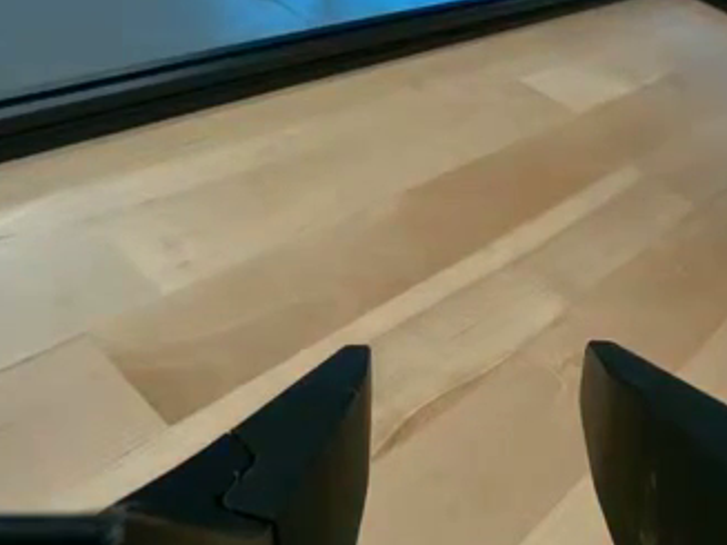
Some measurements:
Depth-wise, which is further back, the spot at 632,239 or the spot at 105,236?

The farther one is the spot at 632,239.

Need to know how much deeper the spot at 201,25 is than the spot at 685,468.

219.2 cm.

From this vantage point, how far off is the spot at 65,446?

Its depth is about 20.5 cm.

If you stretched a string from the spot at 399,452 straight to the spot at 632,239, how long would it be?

Straight line: 16.8 cm.

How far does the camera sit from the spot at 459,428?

Close to 23.2 cm.

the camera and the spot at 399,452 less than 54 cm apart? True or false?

true

